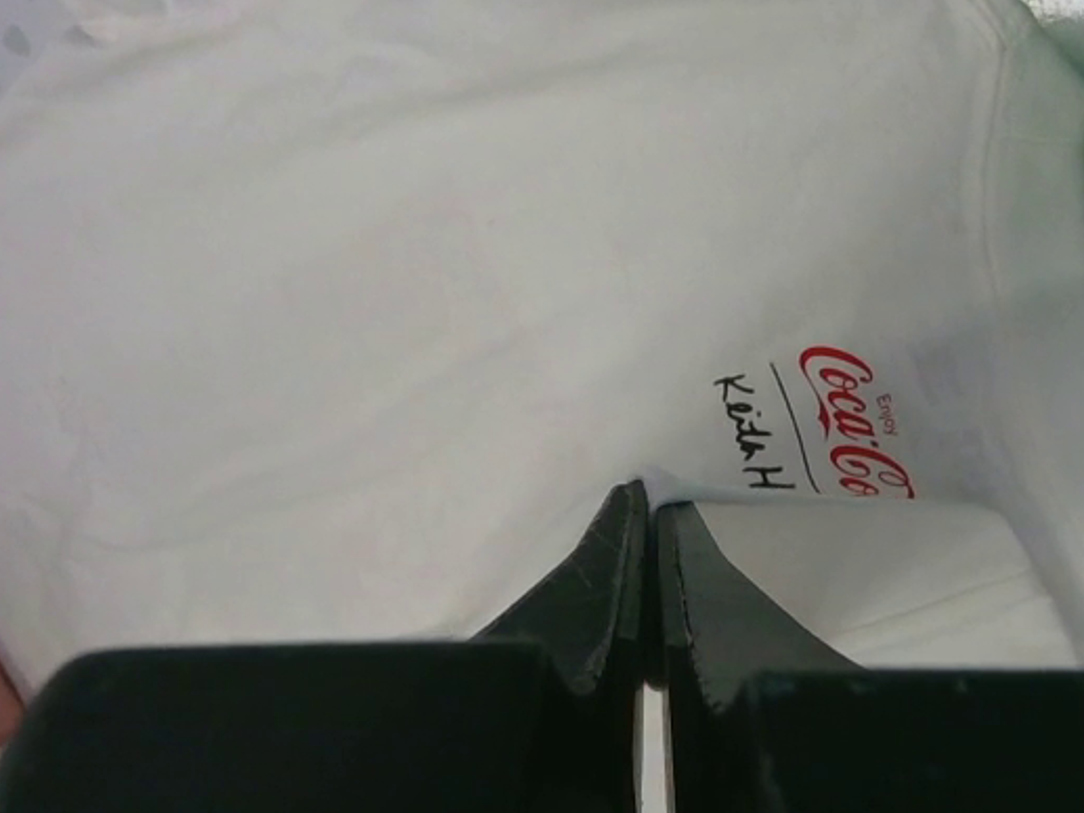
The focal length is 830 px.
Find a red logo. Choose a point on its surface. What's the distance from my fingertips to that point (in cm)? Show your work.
Where the fingertips would meet: at (652, 506), depth: about 14.9 cm
Red logo: at (837, 374), depth: about 23.9 cm
Forward = object depth - fingertip depth = 23.9 - 14.9 = 9.0 cm
Right of the fingertips: about 5.3 cm
Down from the fingertips: about -2.7 cm
Straight-line distance = sqrt(forward^2 + right^2 + down^2) = sqrt(9.0^2 + 5.3^2 + (-2.7)^2) = 10.8 cm
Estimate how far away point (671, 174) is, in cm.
23.8
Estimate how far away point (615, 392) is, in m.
0.27
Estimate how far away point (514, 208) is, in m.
0.26
